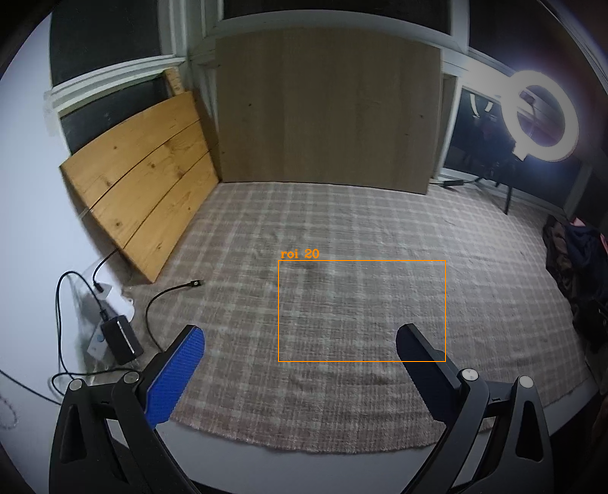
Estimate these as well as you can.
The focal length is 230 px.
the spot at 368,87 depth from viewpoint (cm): 38.0
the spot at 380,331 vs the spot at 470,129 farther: spot at 470,129
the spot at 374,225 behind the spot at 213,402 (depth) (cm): 20.1
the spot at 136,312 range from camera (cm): 31.0
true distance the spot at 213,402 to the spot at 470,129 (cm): 89.1
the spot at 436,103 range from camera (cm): 37.6
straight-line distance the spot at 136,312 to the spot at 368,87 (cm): 60.6
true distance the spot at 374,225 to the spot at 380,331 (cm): 21.7
